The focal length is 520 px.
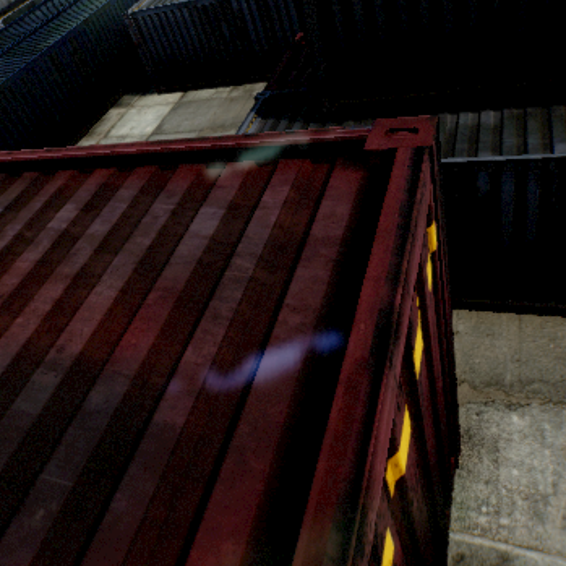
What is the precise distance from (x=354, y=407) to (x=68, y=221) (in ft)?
6.35

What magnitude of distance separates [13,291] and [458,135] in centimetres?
661

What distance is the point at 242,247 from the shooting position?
2.17 meters

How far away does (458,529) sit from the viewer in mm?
6757

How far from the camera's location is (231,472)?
4.97 ft

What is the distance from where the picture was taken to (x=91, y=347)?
2023 millimetres

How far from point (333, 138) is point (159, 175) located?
39.8 inches

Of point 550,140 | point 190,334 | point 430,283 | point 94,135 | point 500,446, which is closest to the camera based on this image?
point 190,334

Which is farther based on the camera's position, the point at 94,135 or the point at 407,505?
the point at 94,135

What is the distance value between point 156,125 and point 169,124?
51cm

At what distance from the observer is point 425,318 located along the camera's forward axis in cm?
230

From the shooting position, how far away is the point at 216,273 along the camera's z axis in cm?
214

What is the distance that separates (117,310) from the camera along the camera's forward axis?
2.13 metres

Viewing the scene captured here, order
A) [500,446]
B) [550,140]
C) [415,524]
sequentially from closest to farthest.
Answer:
1. [415,524]
2. [550,140]
3. [500,446]

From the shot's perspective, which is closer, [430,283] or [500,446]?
[430,283]

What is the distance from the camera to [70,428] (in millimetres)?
1760

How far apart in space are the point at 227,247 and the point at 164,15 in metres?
16.9

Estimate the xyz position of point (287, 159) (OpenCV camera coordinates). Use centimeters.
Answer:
(2, -62, 255)

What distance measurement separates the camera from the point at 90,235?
253 cm

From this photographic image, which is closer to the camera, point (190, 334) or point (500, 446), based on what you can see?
point (190, 334)

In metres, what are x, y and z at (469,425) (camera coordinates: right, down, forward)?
(2.60, 1.97, 7.58)

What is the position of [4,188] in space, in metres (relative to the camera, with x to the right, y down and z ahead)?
(-1.78, -0.60, 3.19)

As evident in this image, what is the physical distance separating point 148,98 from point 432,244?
18.5 meters
